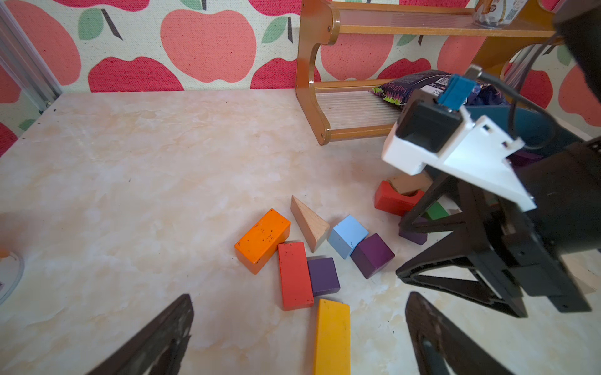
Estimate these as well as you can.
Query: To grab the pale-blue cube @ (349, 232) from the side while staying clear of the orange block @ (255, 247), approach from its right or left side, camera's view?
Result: right
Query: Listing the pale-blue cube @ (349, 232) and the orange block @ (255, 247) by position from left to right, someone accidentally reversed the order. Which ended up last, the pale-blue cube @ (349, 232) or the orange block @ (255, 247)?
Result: the orange block
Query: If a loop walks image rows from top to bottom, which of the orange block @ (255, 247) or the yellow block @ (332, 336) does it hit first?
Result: the orange block
